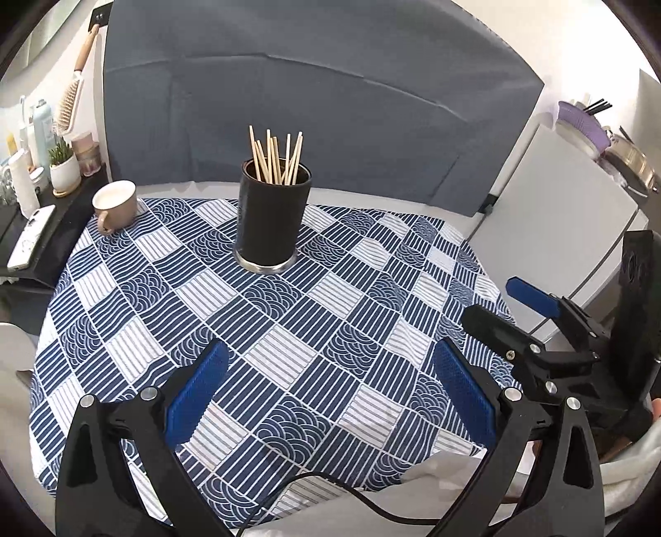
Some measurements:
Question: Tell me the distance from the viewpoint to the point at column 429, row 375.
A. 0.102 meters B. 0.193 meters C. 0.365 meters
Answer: C

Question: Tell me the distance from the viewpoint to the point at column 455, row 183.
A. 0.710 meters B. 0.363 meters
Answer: A

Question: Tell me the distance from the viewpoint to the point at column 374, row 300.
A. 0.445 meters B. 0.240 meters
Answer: A

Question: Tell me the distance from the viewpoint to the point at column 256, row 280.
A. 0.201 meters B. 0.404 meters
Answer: B

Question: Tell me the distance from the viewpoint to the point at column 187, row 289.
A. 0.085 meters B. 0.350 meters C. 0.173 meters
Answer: B

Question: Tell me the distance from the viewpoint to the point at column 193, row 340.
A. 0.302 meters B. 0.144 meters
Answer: A

